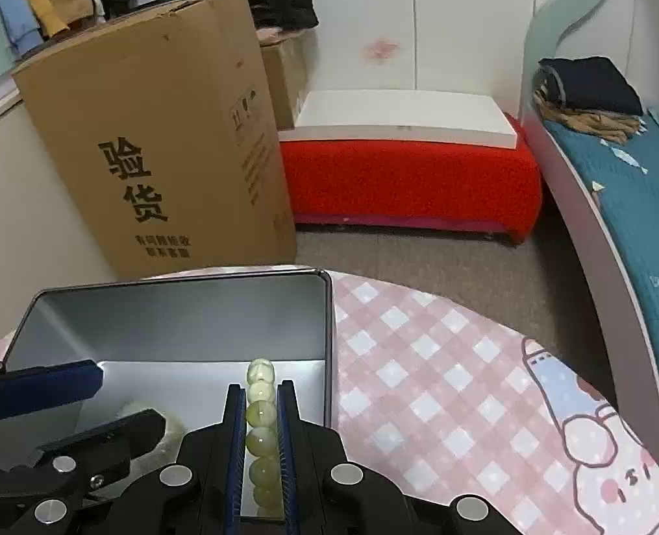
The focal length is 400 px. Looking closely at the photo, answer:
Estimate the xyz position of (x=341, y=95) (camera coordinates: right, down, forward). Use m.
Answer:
(0.057, -0.580, 1.269)

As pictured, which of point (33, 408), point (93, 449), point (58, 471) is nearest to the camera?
point (58, 471)

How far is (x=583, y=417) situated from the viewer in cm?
16.8

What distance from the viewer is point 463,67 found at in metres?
1.196

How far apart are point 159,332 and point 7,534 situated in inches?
5.71

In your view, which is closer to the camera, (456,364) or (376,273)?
(456,364)

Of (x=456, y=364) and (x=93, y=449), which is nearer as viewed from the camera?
(x=93, y=449)

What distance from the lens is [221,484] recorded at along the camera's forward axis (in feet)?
0.239

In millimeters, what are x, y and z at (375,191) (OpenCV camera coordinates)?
(140, -224, 1174)

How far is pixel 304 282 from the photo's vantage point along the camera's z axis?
157 mm

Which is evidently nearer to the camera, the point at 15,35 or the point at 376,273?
the point at 15,35

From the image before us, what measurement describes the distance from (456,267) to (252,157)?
2.361ft

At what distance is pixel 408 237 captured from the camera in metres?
1.331

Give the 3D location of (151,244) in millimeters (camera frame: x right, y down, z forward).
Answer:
(-430, -61, 912)

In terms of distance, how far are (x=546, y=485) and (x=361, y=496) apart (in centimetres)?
13.6

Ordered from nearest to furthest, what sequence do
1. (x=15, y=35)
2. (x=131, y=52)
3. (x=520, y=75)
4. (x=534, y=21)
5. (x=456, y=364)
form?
(x=456, y=364) → (x=131, y=52) → (x=15, y=35) → (x=534, y=21) → (x=520, y=75)

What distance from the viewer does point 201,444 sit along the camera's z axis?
3.37 inches

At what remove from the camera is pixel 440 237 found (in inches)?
51.92

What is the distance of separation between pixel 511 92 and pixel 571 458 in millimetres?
1387

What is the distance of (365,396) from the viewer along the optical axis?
18.9cm

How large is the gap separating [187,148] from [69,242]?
440 mm

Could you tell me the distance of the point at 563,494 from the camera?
143mm

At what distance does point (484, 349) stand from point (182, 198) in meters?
0.744
